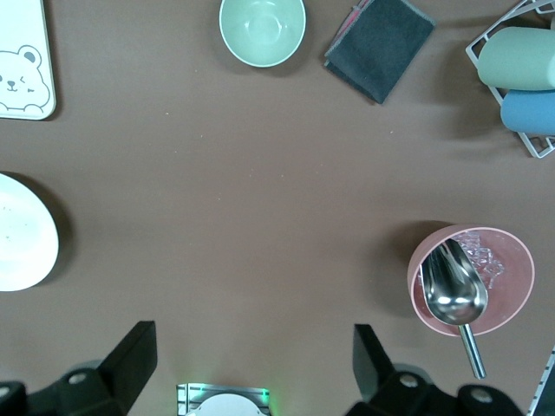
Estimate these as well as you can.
Seen from the camera, which is farther off, the white plate near x=22, y=232 or the surface at x=193, y=372?

surface at x=193, y=372

In this image, which is closer: the surface at x=59, y=177 or the surface at x=426, y=16?

surface at x=426, y=16

What depth does the camera see the surface at x=76, y=79 at, in cm? Round it. Just the number.

54

What distance is the surface at x=323, y=359 from the camera at, in cm? Round it. Just the number.

69

What's the distance to the surface at x=120, y=221 from the camera position, in cm? Round it. Just the number.

61

How far is the white plate near x=22, y=232 from the surface at x=76, y=79, in cm? Round it. Just the number.

29

How far from the camera would you say the surface at x=259, y=263 is, in cm? Round it. Just the number.

63

